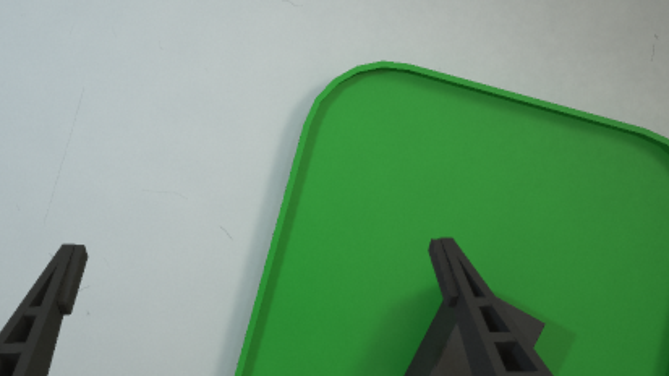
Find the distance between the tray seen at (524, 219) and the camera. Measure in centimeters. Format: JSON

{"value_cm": 32.7}

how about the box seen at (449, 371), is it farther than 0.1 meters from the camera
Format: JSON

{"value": true}

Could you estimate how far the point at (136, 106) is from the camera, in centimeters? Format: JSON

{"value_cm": 30.7}

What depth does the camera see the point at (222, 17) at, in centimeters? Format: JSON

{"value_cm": 31.3}

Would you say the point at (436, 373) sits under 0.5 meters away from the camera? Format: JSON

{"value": true}

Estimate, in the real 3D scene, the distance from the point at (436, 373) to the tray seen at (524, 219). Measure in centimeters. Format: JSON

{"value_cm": 10.0}

